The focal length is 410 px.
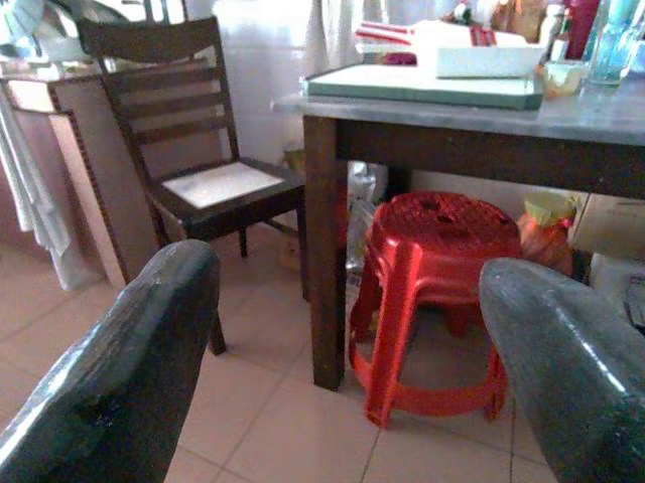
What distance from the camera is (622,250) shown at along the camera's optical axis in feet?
3.022

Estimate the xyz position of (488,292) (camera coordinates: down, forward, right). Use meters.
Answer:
(0.012, 0.096, 0.038)

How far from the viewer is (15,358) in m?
1.020

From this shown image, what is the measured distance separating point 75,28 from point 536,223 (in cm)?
121.1

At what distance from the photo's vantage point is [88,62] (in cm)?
100.0

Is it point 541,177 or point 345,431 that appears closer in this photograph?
point 541,177

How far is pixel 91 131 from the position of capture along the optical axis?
3.359 ft

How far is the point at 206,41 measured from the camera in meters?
1.103

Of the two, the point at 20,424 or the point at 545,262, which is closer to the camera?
the point at 20,424

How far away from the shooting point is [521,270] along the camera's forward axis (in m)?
0.087

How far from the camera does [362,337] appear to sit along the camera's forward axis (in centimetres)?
106.7

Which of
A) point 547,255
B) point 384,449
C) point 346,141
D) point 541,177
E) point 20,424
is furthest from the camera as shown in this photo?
point 547,255

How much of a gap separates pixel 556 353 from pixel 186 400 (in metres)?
0.069

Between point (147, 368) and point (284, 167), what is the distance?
3.468ft

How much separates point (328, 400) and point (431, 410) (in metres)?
0.242

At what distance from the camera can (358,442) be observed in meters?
0.854

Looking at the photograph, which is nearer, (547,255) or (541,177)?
(541,177)

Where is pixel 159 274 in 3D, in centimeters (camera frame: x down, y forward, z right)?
(0.7, 7.8, -3.1)

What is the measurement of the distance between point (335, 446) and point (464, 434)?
27.6 cm

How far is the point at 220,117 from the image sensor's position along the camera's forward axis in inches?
45.80

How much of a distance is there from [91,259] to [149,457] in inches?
53.63

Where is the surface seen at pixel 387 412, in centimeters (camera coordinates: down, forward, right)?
(35.4, 83.9, 12.7)

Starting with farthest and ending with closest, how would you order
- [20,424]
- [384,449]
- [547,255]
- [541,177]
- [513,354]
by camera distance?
[547,255] → [384,449] → [541,177] → [513,354] → [20,424]
